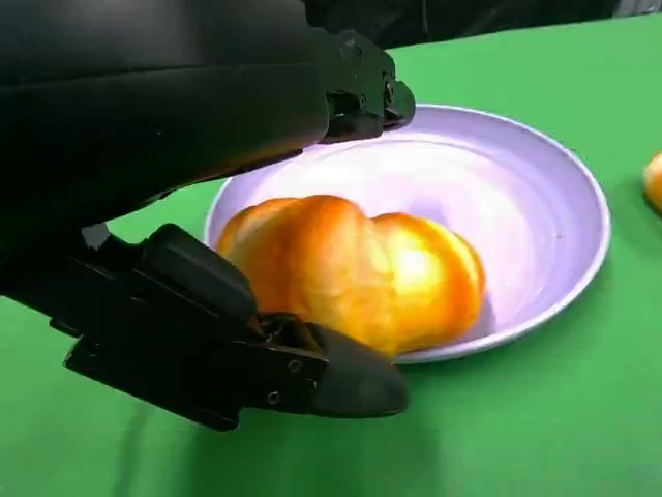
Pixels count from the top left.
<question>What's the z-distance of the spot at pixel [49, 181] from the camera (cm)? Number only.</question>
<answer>5.5</answer>
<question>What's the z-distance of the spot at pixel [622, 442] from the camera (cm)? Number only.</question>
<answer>13.7</answer>
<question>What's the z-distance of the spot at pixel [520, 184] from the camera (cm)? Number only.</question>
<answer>23.8</answer>
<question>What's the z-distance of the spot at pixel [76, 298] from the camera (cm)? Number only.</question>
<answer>7.6</answer>
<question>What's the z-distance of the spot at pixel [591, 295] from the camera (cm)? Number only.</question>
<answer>18.4</answer>
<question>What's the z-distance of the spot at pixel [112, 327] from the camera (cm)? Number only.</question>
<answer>7.9</answer>
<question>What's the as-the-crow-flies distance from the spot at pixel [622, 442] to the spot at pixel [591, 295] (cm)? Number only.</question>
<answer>6.7</answer>
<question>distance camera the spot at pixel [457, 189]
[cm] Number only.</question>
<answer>24.6</answer>
